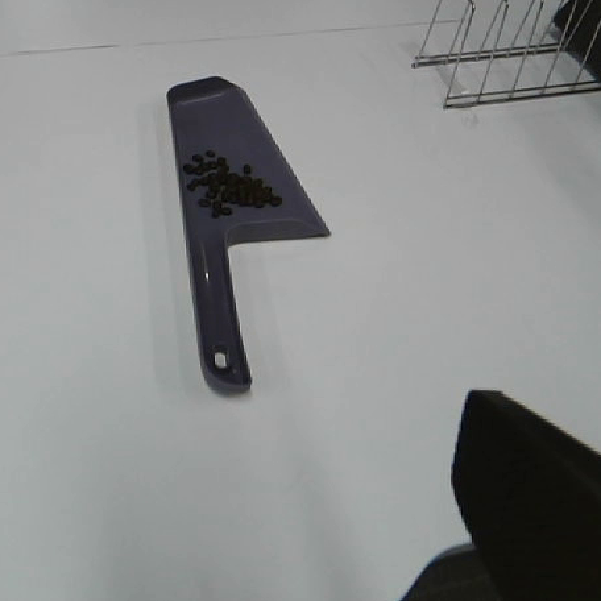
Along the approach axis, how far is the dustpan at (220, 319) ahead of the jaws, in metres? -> 0.298
